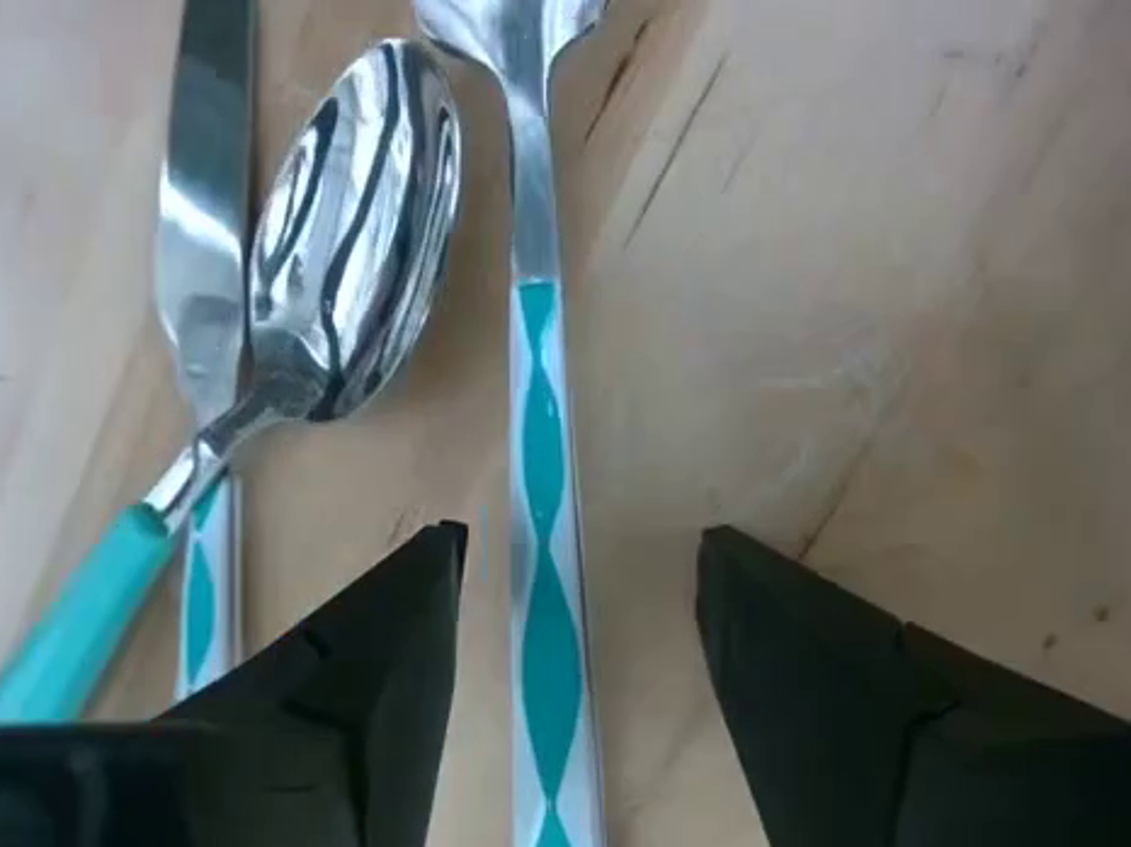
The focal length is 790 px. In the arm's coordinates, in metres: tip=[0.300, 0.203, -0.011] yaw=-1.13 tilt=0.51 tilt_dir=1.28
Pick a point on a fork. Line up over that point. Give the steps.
Fork: at (540, 413)
Spot straight below the gripper: (604, 567)
Gap right in the picture ≈ -0.008 m
Gap up in the picture ≈ 0.020 m
Picture right, in the arm's axes = (cos(yaw), sin(yaw)) = (cos(-1.13), sin(-1.13)) = (0.427, -0.904)
Picture up, in the arm's axes = (-sin(yaw), cos(yaw)) = (0.904, 0.427)
Move = gap right × picture right + gap up × picture up = -0.008 × (0.427, -0.904) + 0.020 × (0.904, 0.427) = (0.015, 0.016) m
Target = tip + move = (0.300, 0.203) + (0.015, 0.016) = (0.315, 0.219) m
Length of the move = √(0.015² + 0.016²) = 0.022 m
Already lined up (within 0.02 m)? 0.022 ≥ 0.02, so no
